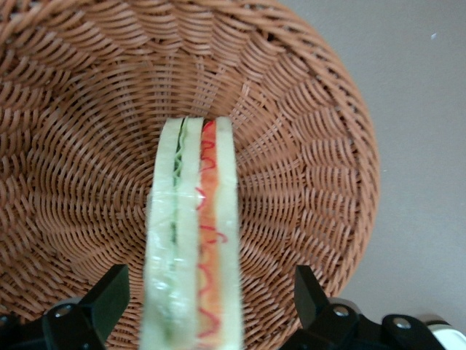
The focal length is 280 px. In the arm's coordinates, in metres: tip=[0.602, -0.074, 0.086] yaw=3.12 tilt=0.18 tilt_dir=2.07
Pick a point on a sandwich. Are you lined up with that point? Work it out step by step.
Sandwich: pixel (193, 233)
Spot straight below the gripper: (214, 269)
Gap right in the image ≈ -0.011 m
Gap up in the image ≈ 0.023 m
Image right, in the arm's axes = (cos(yaw), sin(yaw)) = (cos(3.12), sin(3.12)) = (-1.000, 0.022)
Image up, in the arm's axes = (-sin(yaw), cos(yaw)) = (-0.022, -1.000)
Move = gap right * image right + gap up * image up = -0.011 * (-1.000, 0.022) + 0.023 * (-0.022, -1.000) = (0.010, -0.023) m
Target = tip + move = (0.602, -0.074) + (0.010, -0.023) = (0.612, -0.097) m
Distance to move = sqrt(0.010^2 + (-0.023)^2) = 0.025 m
Lined up (within 0.02 m)? 0.025 >= 0.02, so no
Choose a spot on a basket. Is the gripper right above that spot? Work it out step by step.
Basket: pixel (306, 110)
Spot straight below the gripper: (214, 269)
Gap right in the image ≈ 0.067 m
Gap up in the image ≈ 0.083 m
Image right, in the arm's axes = (cos(yaw), sin(yaw)) = (cos(3.12), sin(3.12)) = (-1.000, 0.022)
Image up, in the arm's axes = (-sin(yaw), cos(yaw)) = (-0.022, -1.000)
Move = gap right * image right + gap up * image up = 0.067 * (-1.000, 0.022) + 0.083 * (-0.022, -1.000) = (-0.069, -0.082) m
Target = tip + move = (0.602, -0.074) + (-0.069, -0.082) = (0.533, -0.156) m
Distance to move = sqrt((-0.069)^2 + (-0.082)^2) = 0.107 m
Lined up (within 0.02 m)? 0.107 >= 0.02, so no
